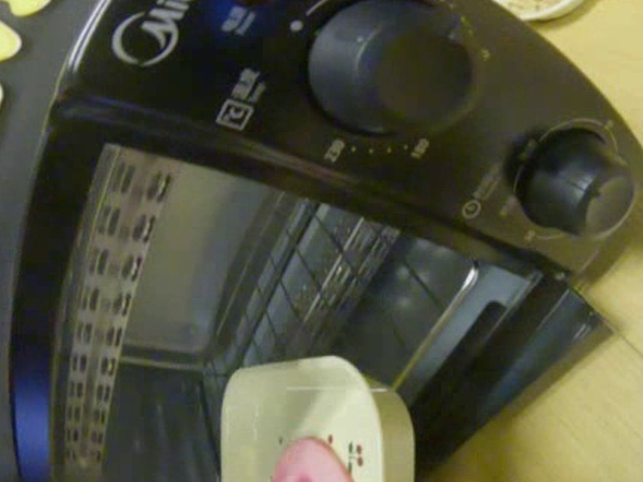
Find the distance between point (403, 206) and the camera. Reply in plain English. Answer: The distance between the lens and point (403, 206) is 12.7 cm.
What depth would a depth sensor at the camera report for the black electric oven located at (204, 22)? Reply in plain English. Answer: The black electric oven located at (204, 22) sits 8.4 cm from the camera.
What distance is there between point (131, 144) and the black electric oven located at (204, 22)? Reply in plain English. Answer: The straight-line distance between point (131, 144) and the black electric oven located at (204, 22) is 3.3 cm.
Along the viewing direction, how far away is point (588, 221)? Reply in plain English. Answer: The estimated depth of point (588, 221) from the camera is 12.2 cm.
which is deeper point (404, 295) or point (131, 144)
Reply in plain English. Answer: Between point (404, 295) and point (131, 144), the greater distance from the camera belongs to point (404, 295).
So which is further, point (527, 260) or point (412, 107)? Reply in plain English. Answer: Of point (527, 260) and point (412, 107), the camera is farther from point (527, 260).
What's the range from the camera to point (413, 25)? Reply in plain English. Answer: Point (413, 25) sits 8.5 cm from the camera.
